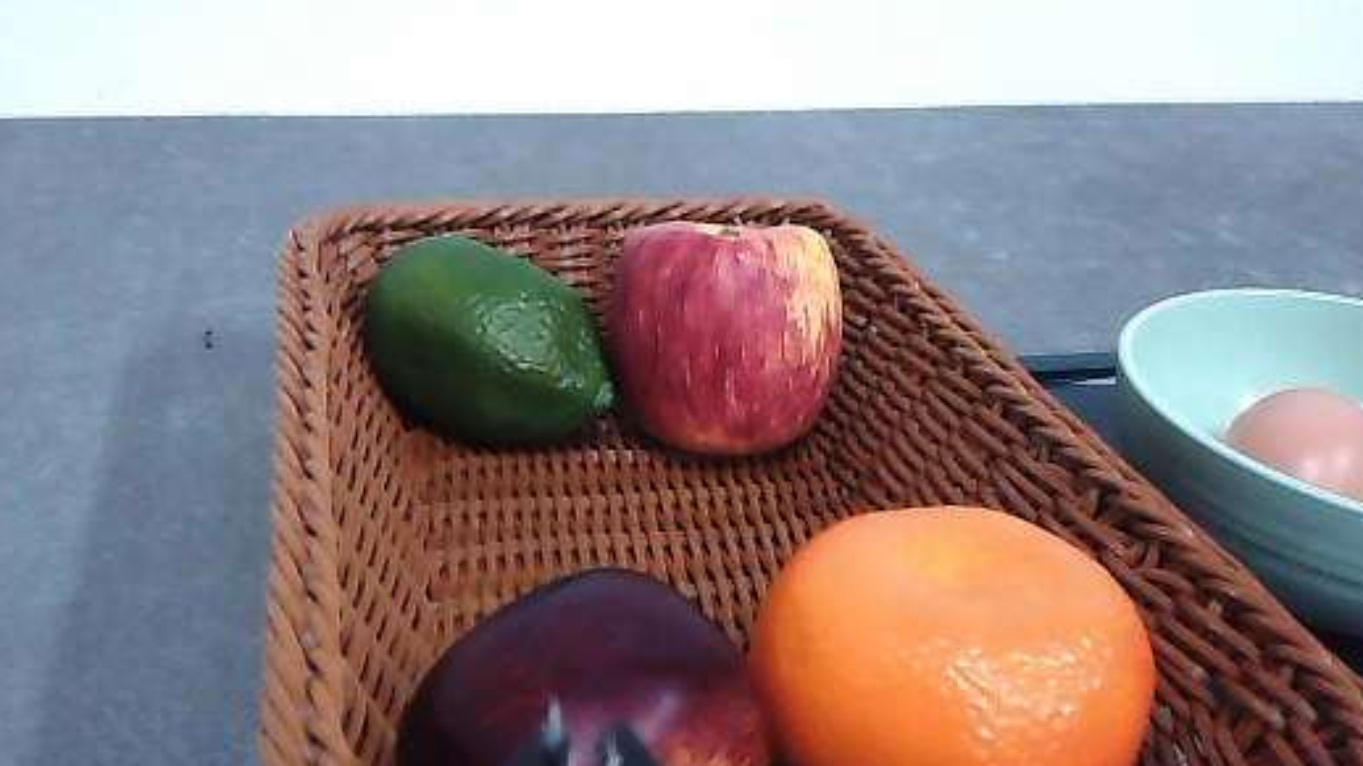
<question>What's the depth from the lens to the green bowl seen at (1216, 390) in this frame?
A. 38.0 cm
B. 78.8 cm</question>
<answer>A</answer>
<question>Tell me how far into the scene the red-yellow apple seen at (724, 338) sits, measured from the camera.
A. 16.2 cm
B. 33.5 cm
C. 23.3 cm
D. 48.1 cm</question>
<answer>B</answer>
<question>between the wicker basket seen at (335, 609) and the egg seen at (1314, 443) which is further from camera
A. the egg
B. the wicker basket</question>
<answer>A</answer>
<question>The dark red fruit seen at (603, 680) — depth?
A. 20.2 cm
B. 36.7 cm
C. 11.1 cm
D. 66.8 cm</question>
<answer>A</answer>
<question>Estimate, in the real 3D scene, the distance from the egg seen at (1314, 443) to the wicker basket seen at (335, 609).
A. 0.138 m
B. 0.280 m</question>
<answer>B</answer>
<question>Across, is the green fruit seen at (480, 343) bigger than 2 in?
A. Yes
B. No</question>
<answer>A</answer>
